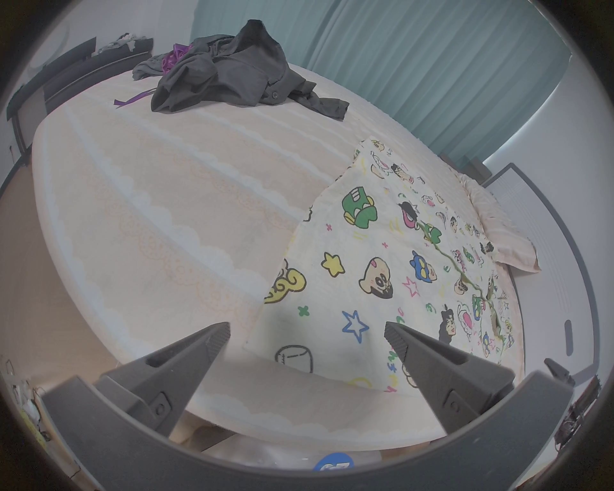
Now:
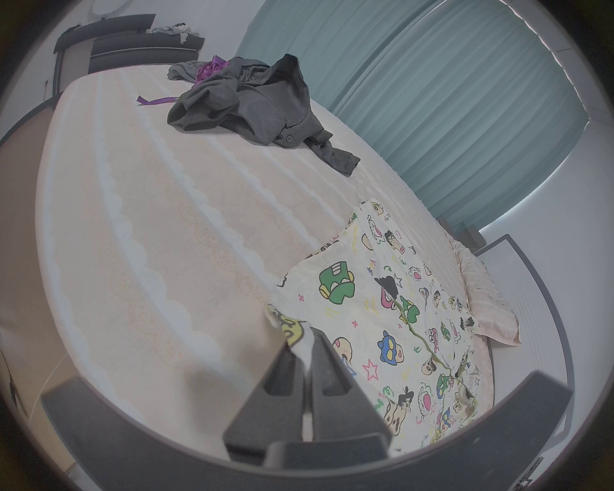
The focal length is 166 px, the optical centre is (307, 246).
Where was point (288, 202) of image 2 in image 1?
[292, 147]
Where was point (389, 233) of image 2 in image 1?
[394, 166]
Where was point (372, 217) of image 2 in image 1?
[375, 152]
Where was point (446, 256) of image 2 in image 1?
[454, 188]
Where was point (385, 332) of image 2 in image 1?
[414, 252]
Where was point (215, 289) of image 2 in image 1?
[247, 228]
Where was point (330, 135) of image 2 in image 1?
[313, 85]
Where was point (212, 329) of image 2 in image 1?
[254, 263]
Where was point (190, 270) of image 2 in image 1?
[218, 216]
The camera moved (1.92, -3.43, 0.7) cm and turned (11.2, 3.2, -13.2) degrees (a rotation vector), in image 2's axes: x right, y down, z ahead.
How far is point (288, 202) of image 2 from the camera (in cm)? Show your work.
Same point in image 1: (292, 147)
Lens distortion: too large to triangulate
Depth: about 21.6 cm
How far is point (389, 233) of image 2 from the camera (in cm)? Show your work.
Same point in image 1: (394, 166)
Lens distortion: too large to triangulate
Depth: about 33.5 cm
